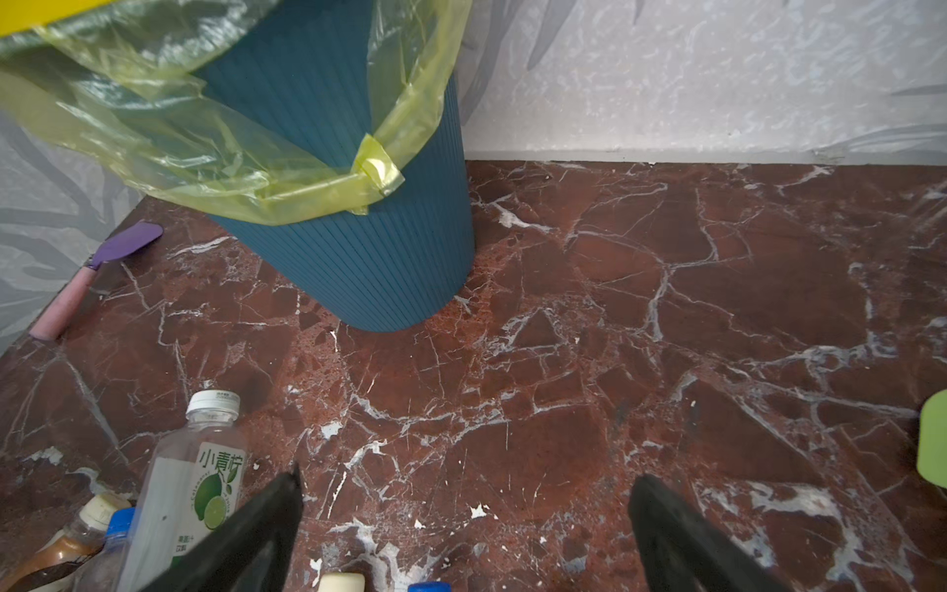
Operator: Is the tall bottle @ column 189, row 498 on the gripper's right or left side? Answer in a sentence.
Robot: That's left.
Operator: Where is the shorter bottle @ column 74, row 543 left-right relative to the gripper fingers, and how far, in inches? Tell me briefly.
Robot: Roughly 13.2 inches to the left.
Operator: Which way should I jog the tool to line it up with the blue cap @ column 120, row 523, left or right? Tell me briefly.
Robot: Left for the blue cap @ column 120, row 523.
Operator: Is the gap between the fingertips and the blue bin @ column 382, row 266 smaller than 6 inches? Return a boolean.
Robot: False
Operator: Would a 7 inches advance of the TCP along its approach vector fall short of the shorter bottle @ column 74, row 543? Return a boolean.
Robot: False
Operator: Tell me the distance from the camera to the tall bottle @ column 189, row 498. (Unit: inches) Tell me briefly.
Robot: Around 10.4 inches.
Operator: How far from the camera would you say the blue cap @ column 120, row 523 is, in inches? Tell me briefly.
Robot: Roughly 11.0 inches from the viewpoint.
Operator: Would you say the end effector should go up or down, in its camera view, to point directly at the tall bottle @ column 189, row 498? Answer in a sentence.
Robot: Camera frame says down.
